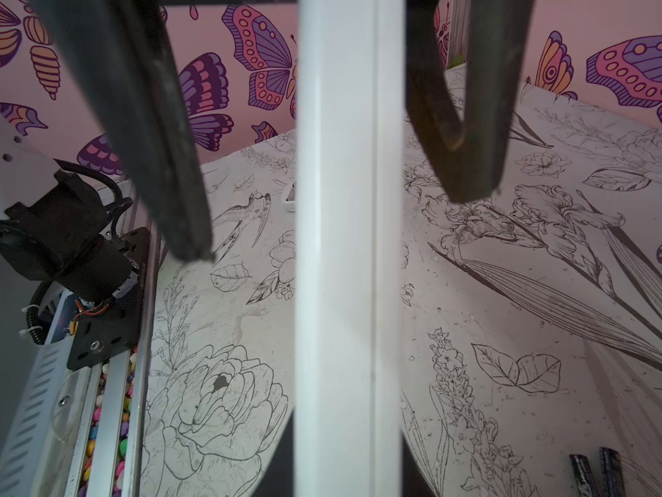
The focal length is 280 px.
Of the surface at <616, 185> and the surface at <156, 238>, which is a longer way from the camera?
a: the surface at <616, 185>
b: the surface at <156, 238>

b

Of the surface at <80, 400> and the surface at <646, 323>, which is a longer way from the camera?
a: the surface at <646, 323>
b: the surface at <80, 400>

b

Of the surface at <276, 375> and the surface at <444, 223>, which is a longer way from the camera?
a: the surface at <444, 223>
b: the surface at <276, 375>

a

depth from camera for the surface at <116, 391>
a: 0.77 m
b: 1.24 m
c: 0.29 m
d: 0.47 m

c

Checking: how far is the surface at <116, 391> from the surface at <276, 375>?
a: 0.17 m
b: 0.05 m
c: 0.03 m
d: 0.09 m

a

